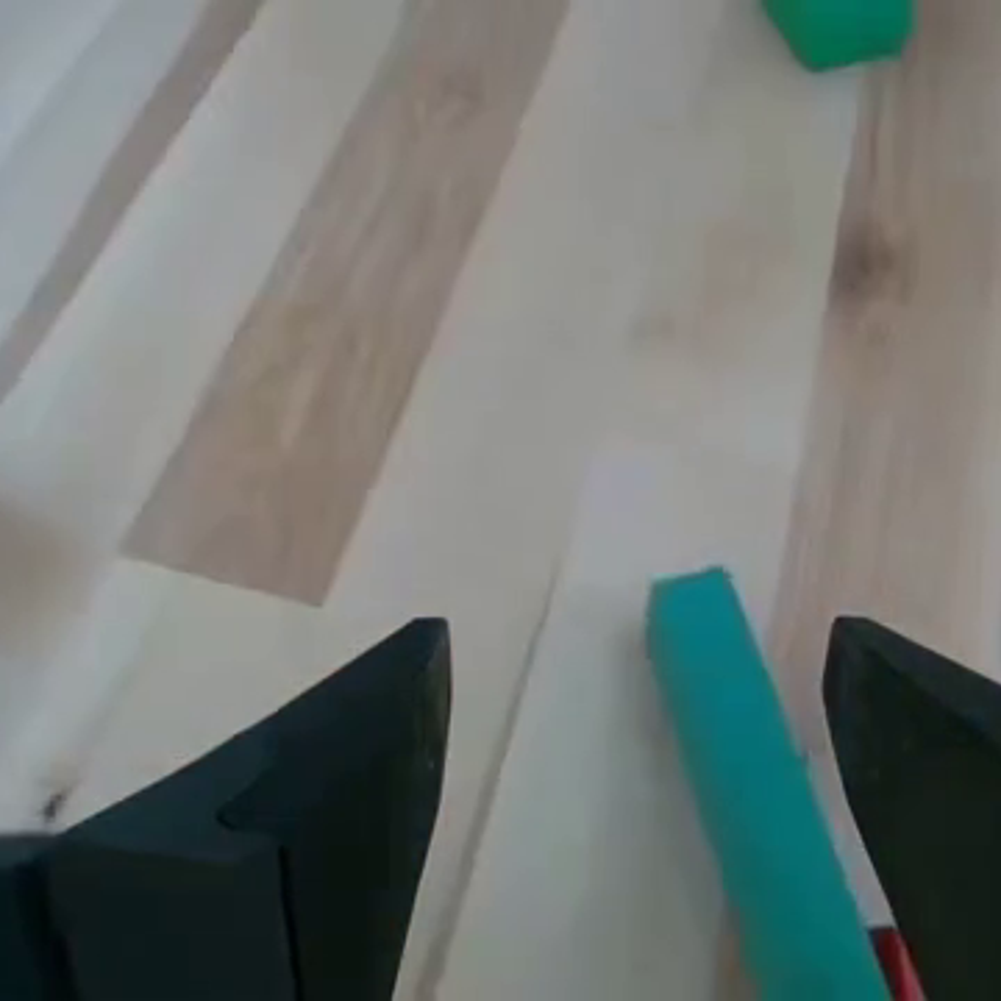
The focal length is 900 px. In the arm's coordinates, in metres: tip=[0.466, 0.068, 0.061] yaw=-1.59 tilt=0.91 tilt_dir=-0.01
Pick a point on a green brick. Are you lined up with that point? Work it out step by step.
Green brick: at (721, 752)
Where the gripper would land, going straight down: (616, 786)
Offset right in the image ≈ 0.016 m
Offset up in the image ≈ 0.000 m
Image right, in the arm's axes = (cos(yaw), sin(yaw)) = (cos(-1.59), sin(-1.59)) = (-0.019, -1.000)
Image up, in the arm's axes = (-sin(yaw), cos(yaw)) = (1.000, -0.019)
Move = offset right × image right + offset up × image up = 0.016 × (-0.019, -1.000) + 0.000 × (1.000, -0.019) = (0.000, -0.016) m
Goal = tip + move = (0.466, 0.068) + (0.000, -0.016) = (0.466, 0.052) m
Length of the move = √(0.000² + (-0.016)²) = 0.016 m
Lined up (within 0.02 m)? 0.016 < 0.02, so yes
